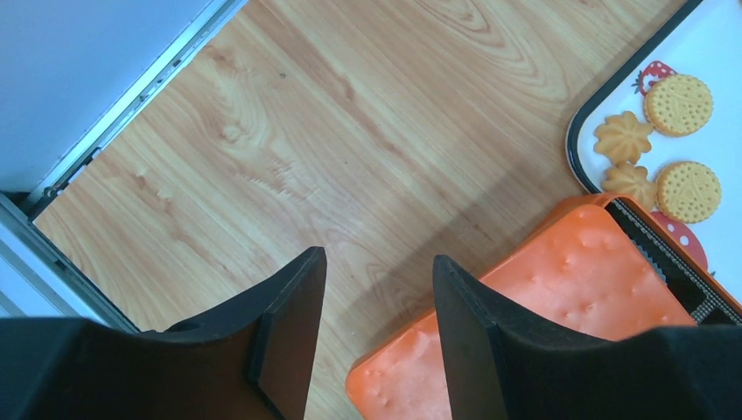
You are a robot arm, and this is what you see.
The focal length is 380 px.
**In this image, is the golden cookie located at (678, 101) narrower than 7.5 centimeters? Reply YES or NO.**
YES

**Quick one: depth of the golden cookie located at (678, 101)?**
29.0 centimeters

